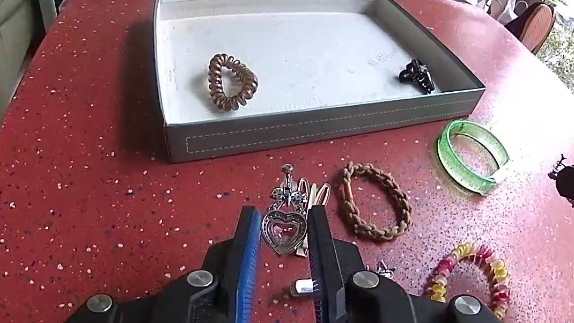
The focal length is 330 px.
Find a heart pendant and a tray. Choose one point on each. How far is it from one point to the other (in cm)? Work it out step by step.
Heart pendant: pixel (285, 229), depth ≈ 12.8 cm
Tray: pixel (327, 53), depth ≈ 32.7 cm
Offset in the image plane ≈ 12.5 cm
Depth offset = 32.7 − 12.8 = 19.9 cm
Total distance = √(offset in the image plane² + depth offset²) = √(12.5² + 19.9²) = 23.5 cm
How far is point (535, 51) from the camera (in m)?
0.761
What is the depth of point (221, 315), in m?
0.069
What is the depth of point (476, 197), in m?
0.228
